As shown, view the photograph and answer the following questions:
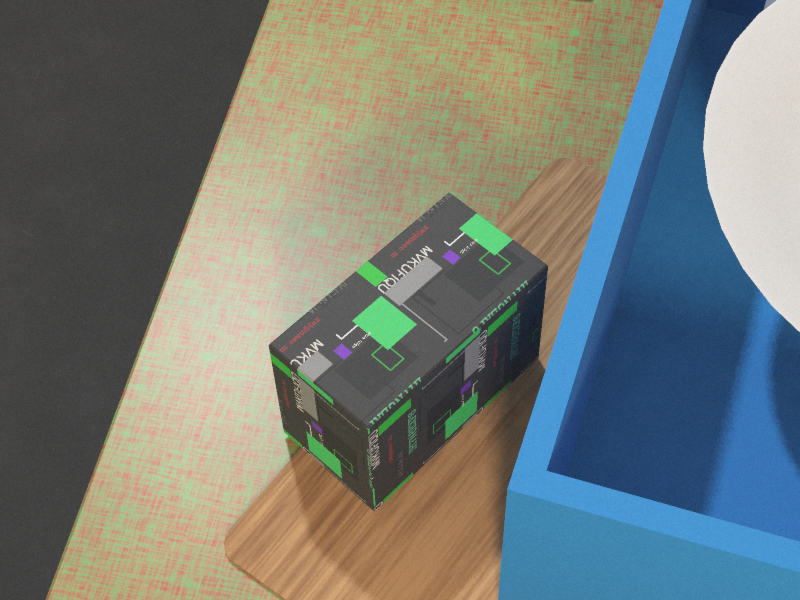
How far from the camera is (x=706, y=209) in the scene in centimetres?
78.6

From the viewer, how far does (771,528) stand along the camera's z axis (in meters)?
0.68

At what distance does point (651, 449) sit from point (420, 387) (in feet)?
0.42

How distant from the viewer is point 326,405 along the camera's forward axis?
2.131 ft

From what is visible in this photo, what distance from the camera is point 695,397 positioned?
0.72 meters

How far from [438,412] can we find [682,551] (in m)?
0.15

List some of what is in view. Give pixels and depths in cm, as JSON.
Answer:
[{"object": "box", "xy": [409, 349], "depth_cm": 65.1}]

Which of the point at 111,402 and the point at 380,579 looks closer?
the point at 380,579

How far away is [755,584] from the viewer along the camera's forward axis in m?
0.57

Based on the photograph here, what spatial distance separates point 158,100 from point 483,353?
3.694 feet

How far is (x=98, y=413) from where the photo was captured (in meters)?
1.50

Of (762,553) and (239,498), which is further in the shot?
(239,498)

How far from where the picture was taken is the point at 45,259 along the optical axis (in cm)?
160.8

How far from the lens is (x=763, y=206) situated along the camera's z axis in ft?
2.25

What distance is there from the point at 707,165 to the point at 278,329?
22.7cm

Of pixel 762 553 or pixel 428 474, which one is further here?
pixel 428 474

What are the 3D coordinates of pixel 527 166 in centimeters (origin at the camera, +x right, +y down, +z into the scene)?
(6.9, -7.2, 81.1)

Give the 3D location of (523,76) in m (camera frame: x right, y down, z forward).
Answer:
(0.069, -0.126, 0.847)
